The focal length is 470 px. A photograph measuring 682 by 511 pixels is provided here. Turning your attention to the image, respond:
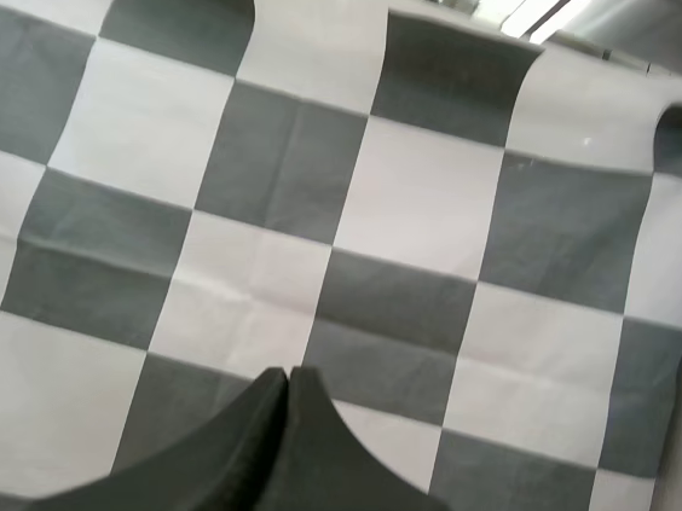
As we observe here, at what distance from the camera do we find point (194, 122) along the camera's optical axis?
0.516m

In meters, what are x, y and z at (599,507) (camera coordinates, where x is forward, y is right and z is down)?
(0.468, 0.263, 0.257)

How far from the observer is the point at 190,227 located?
503 mm

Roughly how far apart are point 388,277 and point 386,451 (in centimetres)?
17.8

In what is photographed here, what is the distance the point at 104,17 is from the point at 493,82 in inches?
17.58

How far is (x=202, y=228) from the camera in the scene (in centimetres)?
50.4

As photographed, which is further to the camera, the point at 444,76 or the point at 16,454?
the point at 444,76

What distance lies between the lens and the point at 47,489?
444 millimetres

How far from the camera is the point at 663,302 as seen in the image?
50.0 centimetres

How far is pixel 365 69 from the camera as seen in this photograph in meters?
0.539

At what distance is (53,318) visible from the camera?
47.3 centimetres

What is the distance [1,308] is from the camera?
0.470 metres

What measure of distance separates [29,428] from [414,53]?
0.564 metres

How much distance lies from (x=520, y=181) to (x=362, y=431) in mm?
321

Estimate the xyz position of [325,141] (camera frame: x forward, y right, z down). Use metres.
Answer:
(0.522, -0.017, -0.126)

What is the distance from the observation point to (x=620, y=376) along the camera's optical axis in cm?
48.7

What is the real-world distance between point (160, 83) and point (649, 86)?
560 millimetres

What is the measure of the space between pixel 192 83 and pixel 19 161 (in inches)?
7.74

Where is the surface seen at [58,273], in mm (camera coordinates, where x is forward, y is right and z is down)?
(479, -289, 19)

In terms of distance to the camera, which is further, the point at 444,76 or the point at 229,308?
the point at 444,76

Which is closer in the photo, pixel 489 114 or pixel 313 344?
pixel 313 344
